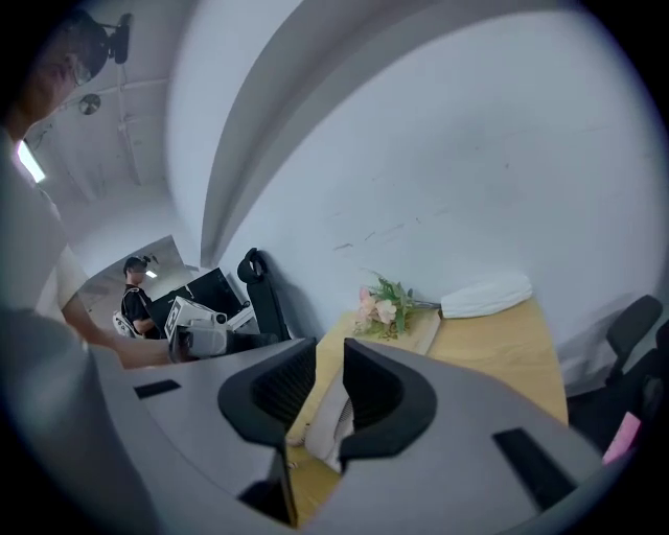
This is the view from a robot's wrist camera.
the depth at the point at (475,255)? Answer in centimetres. 29.3
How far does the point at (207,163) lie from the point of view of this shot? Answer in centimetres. 49.7
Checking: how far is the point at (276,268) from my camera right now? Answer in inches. 33.5
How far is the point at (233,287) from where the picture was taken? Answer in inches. 65.6
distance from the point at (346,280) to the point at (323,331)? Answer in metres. 0.453
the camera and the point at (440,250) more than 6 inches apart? Yes.
